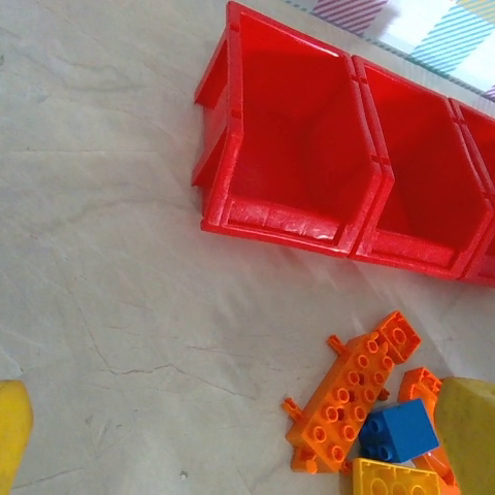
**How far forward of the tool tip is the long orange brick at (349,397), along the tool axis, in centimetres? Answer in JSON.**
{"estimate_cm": 13.2}

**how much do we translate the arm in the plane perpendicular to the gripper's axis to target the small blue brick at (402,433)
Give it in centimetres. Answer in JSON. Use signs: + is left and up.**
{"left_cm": -11.1, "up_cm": -14.7}

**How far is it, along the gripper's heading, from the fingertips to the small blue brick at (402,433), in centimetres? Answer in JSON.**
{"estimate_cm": 11.1}

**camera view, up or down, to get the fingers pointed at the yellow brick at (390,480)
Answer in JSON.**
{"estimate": "down"}

